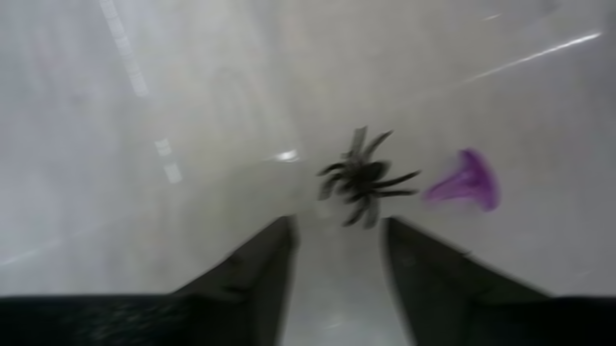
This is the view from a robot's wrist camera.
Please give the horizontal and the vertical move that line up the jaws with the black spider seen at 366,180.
right 0.9 cm; up 1.7 cm
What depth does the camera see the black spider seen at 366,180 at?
~10.8 cm
